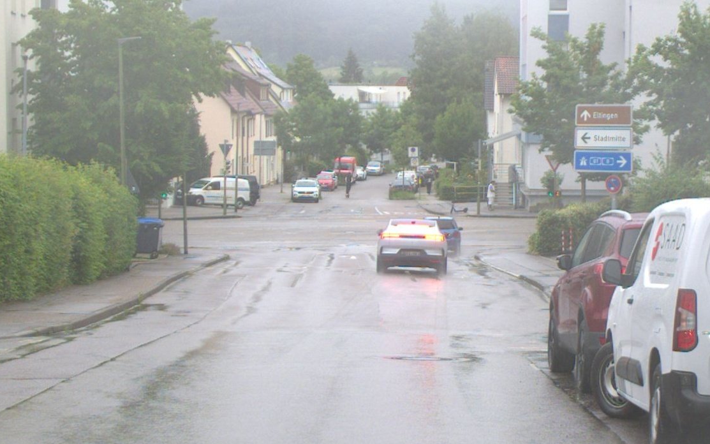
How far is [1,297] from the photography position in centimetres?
3585

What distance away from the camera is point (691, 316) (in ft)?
47.5

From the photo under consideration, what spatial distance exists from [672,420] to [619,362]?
266 centimetres

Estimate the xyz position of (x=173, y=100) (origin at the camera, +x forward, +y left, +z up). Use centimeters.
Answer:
(7565, 628, 416)

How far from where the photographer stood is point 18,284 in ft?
121

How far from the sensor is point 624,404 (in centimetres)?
1773

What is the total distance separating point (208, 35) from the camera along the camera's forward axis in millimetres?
76376

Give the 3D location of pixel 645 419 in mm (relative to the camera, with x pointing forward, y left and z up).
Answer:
(14384, -1920, -1294)

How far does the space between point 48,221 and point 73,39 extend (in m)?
40.8

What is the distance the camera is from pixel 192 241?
78965 mm

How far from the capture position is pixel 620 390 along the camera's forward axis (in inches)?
698

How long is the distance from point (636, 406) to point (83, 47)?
6265cm

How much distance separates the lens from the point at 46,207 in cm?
3805

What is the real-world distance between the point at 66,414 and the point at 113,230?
1183 inches

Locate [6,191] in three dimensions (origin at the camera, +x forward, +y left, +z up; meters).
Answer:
(35.33, 5.63, 0.49)

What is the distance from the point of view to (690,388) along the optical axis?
1436 cm

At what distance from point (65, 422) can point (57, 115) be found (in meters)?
61.7
